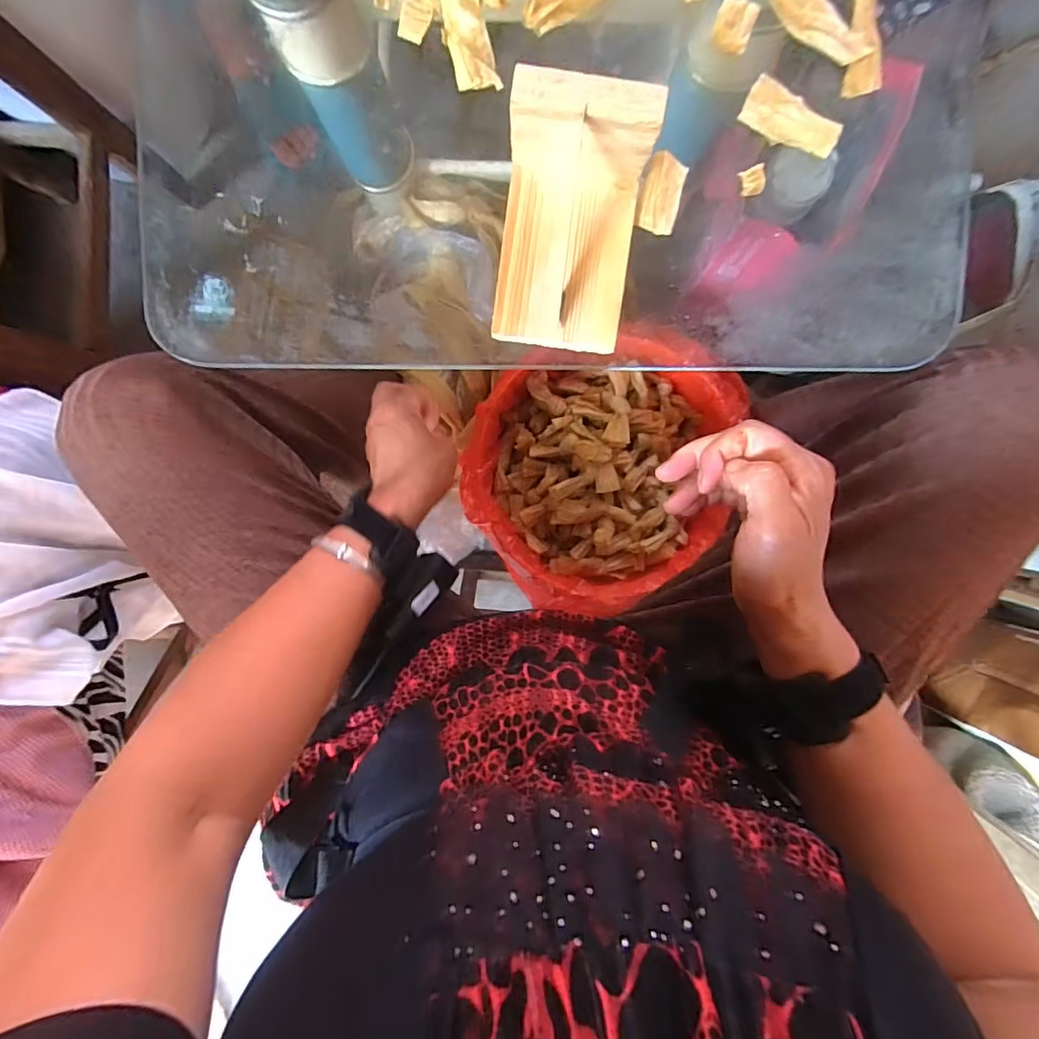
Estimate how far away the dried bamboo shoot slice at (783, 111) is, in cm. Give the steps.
Edges: (747, 95), (832, 152)
Real size ≈ 5.9 cm
Apparent size = √((832 − 747)² + (152 − 95)²) = 102 px
Focal length ≈ 530 px
Distance = focal length × real size / apparent size = 530 × 5.9 / 102 = 30.7 cm
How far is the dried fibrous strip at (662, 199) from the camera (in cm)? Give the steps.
Edges: (671, 153), (651, 233)
Real size ≈ 4.8 cm
Apparent size = √((671 − 651)² + (233 − 153)²) = 82 px
Distance = focal length × real size / apparent size = 530 × 4.8 / 82 = 31.0 cm
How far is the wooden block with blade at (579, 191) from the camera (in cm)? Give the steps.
Edges: (593, 74), (554, 349)
Real size ≈ 14.9 cm
Apparent size = √((593 − 554)² + (349 − 74)²) = 278 px
Distance = focal length × real size / apparent size = 530 × 14.9 / 278 = 28.4 cm
